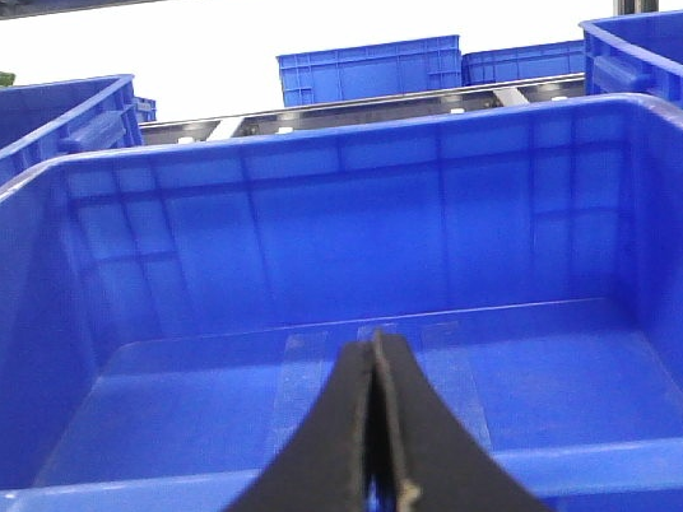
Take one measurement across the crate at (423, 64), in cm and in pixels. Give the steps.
Real span ≈ 37.5 cm
Opposite edges: (282, 81), (459, 60)
Apparent span = √((459 - 282)² + (81 - 60)²) = 178 px
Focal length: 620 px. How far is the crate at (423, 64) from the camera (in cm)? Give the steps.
Depth = focal length · real span / apparent span = 620 · 37.5 / 178 = 130.6 cm
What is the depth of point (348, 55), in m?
1.307
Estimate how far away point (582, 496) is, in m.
0.178
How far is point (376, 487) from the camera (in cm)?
10.0
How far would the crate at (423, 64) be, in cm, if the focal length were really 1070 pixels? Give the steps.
Depth = focal length · real span / apparent span = 1070 · 37.5 / 178 = 225.4 cm
